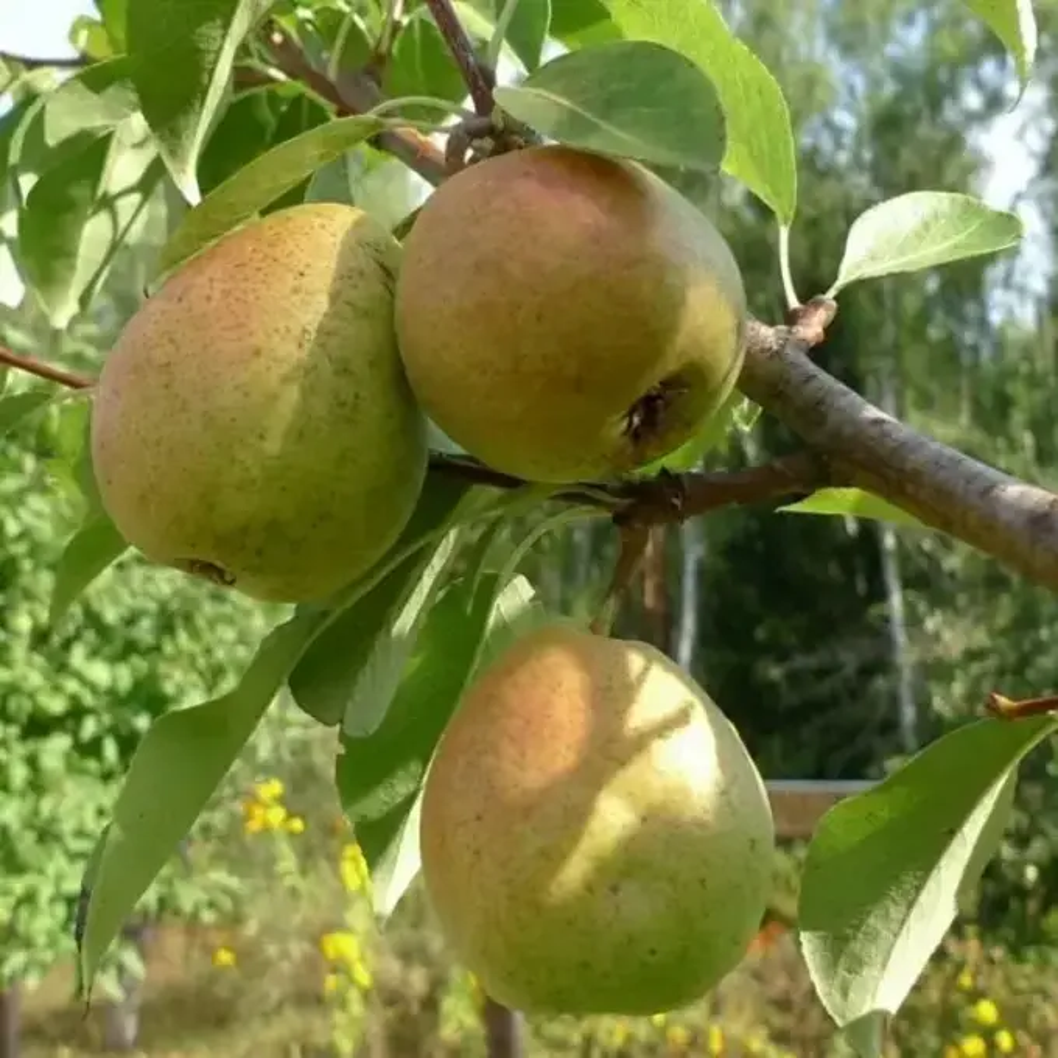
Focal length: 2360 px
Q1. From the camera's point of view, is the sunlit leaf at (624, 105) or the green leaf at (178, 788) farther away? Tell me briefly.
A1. The green leaf is more distant.

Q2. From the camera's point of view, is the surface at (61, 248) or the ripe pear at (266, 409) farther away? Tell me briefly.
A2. The surface at (61, 248) is more distant.

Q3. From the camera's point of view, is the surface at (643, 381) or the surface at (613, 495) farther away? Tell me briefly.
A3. The surface at (613, 495) is more distant.

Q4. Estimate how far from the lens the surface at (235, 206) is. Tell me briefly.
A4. Around 43.8 cm.

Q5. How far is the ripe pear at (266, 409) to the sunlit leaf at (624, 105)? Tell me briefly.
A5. Around 8.1 cm.

